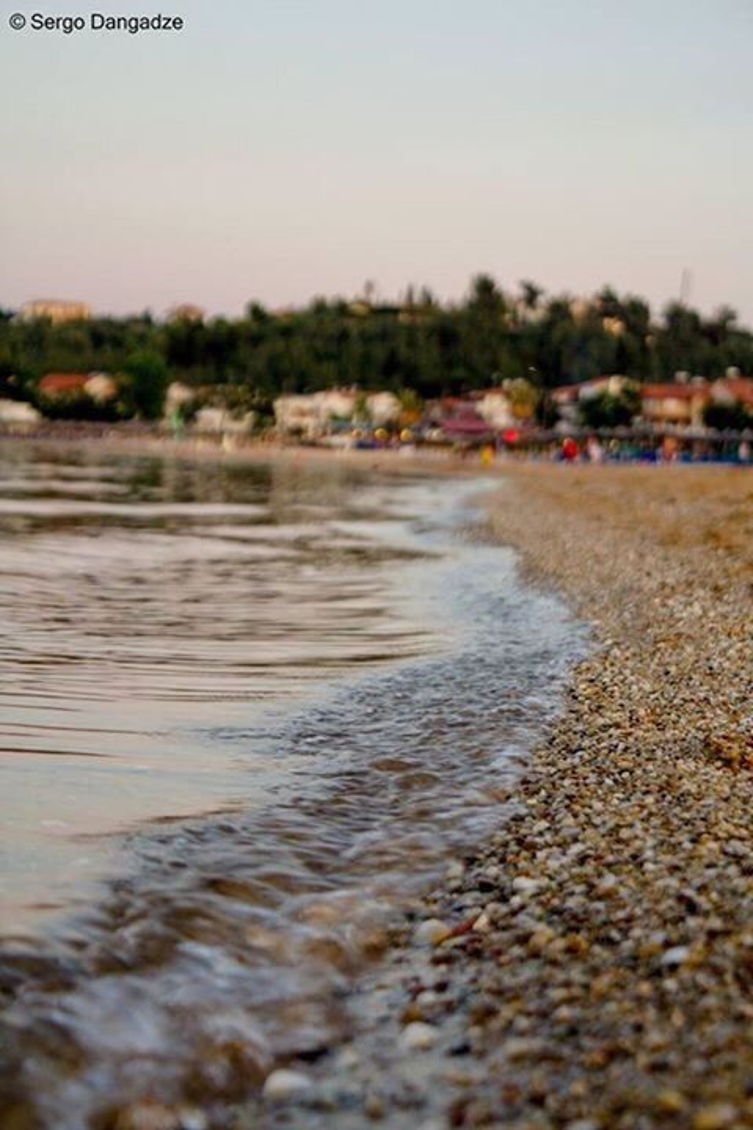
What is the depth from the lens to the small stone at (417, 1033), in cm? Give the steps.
Opposite edges: (401, 1035), (438, 1035)
Physical size across the view ≈ 11.1 cm
Apparent size = 438 - 401 = 37 px
Focal length ≈ 1140 px
Distance = focal length × physical size / apparent size = 1140 × 11.1 / 37 = 342.0 cm
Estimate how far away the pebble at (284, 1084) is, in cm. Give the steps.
Opposite edges: (262, 1091), (310, 1079)
Physical size across the view ≈ 13.9 cm
Apparent size = √((310 - 262)² + (1091 - 1079)²) = 49 px
Distance = focal length × physical size / apparent size = 1140 × 13.9 / 49 = 323.4 cm
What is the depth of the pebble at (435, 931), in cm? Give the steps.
Opposite edges: (415, 931), (450, 931)
Physical size across the view ≈ 12.9 cm
Apparent size = 450 - 415 = 35 px
Distance = focal length × physical size / apparent size = 1140 × 12.9 / 35 = 420.2 cm
